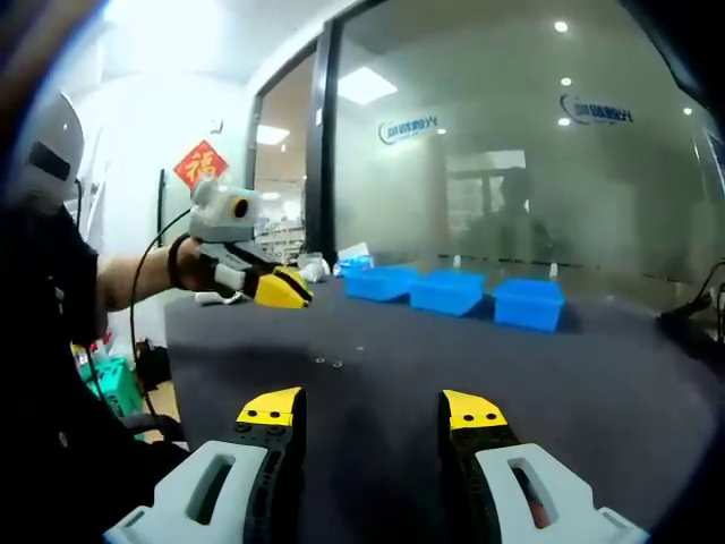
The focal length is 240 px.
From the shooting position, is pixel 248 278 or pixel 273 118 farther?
pixel 273 118

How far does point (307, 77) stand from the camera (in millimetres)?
1104

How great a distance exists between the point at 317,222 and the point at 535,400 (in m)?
1.017

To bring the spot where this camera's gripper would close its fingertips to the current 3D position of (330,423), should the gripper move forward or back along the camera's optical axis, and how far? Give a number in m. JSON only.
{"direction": "forward", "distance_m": 0.034}

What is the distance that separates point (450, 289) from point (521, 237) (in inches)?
12.60

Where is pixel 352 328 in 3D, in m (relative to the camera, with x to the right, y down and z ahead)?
(-0.032, 0.075, 0.365)

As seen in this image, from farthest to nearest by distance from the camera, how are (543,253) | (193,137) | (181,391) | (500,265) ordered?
1. (193,137)
2. (500,265)
3. (543,253)
4. (181,391)

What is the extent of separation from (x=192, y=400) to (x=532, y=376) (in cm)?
34.2

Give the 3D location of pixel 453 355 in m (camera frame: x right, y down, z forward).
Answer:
(0.096, 0.091, 0.266)

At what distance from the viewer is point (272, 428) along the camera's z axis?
7.0 cm

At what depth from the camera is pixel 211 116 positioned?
1.209 m

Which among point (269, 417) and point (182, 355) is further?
point (182, 355)

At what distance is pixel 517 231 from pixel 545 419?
0.540 metres

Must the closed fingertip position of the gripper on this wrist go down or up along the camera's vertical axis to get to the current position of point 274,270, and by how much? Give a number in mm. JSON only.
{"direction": "up", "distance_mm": 65}

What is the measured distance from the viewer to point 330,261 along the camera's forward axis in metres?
1.067

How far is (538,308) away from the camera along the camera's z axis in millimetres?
304

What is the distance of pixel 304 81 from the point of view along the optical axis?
112.9 cm

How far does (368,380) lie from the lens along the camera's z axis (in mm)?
225

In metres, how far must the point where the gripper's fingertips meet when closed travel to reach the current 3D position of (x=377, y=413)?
0.072

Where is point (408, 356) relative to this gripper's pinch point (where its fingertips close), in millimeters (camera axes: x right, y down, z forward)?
(30, 35, 143)

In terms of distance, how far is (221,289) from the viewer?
0.236m

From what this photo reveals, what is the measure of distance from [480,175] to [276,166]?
136.8cm

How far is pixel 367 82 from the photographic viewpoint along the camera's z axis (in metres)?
0.772

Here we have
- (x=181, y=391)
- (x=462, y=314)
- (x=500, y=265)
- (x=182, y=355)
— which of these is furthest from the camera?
(x=500, y=265)

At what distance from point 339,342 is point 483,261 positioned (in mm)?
497

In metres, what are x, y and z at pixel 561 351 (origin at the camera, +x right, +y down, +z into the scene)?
(0.242, 0.093, 0.229)

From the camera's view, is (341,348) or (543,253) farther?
(543,253)
